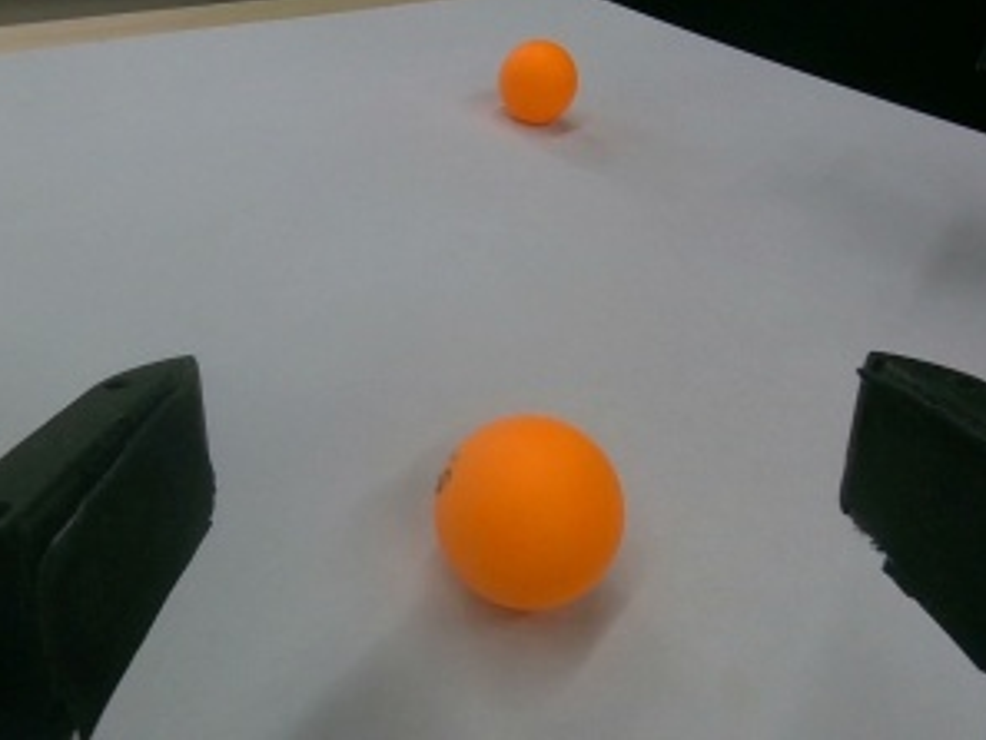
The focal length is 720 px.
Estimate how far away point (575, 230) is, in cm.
29.4
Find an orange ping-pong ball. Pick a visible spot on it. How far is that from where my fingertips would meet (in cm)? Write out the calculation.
Where the fingertips would meet: pixel (516, 389), depth: about 11.4 cm
Orange ping-pong ball: pixel (529, 509), depth: about 13.7 cm
Ahead = object depth - fingertip depth = 13.7 - 11.4 = 2.3 cm
Right of the fingertips: about 0.4 cm
Down from the fingertips: about 2.4 cm
Total distance = sqrt(ahead^2 + right^2 + down^2) = sqrt(2.3^2 + 0.4^2 + 2.4^2) = 3.3 cm
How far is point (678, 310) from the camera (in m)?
0.260
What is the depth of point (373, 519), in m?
0.172
